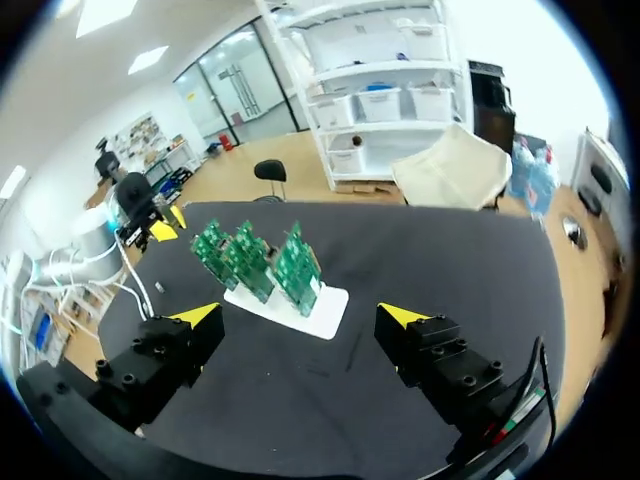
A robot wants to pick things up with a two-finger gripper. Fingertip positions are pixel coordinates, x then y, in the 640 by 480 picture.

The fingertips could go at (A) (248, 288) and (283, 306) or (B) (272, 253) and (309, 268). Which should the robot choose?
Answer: B

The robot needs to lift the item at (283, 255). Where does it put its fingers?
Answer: [[269, 287], [304, 235]]

